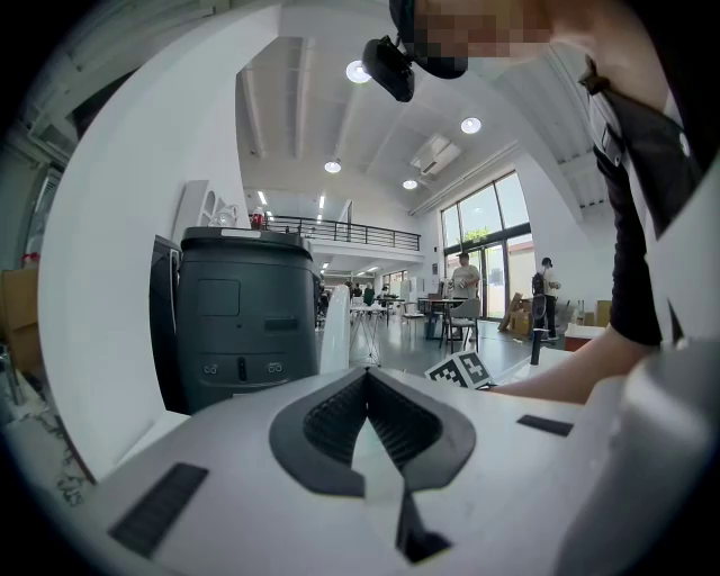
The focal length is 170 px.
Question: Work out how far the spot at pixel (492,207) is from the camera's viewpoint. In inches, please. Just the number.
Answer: 158.8

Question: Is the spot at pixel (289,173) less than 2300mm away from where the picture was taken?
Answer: No

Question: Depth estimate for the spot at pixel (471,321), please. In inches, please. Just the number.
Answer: 91.0

